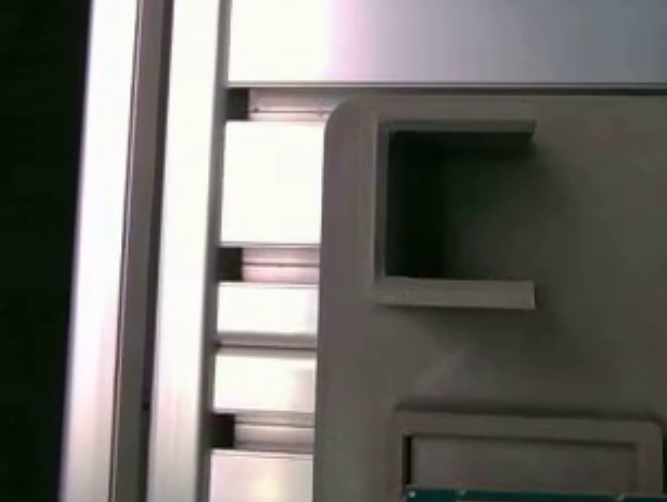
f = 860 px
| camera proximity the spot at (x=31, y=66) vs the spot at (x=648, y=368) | spot at (x=648, y=368) |
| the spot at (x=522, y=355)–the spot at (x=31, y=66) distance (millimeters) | 990 |
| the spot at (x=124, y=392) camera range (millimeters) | 215 |
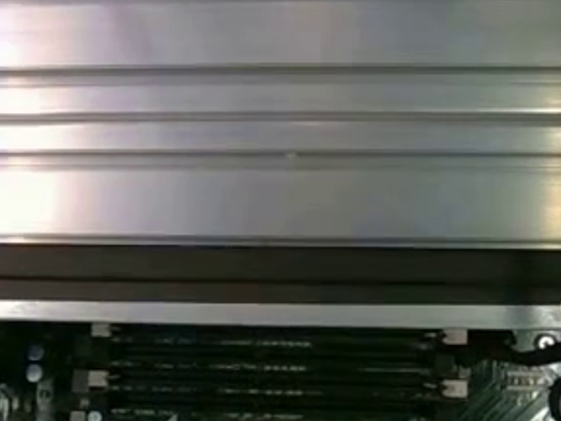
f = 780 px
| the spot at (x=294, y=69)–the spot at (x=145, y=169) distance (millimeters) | 83 |
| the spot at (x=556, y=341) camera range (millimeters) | 321 |
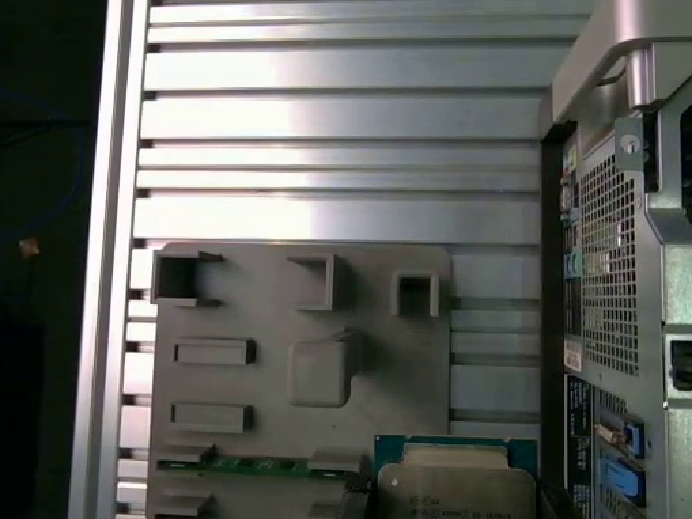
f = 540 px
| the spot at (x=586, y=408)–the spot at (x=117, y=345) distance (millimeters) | 344 |
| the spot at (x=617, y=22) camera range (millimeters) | 227 |
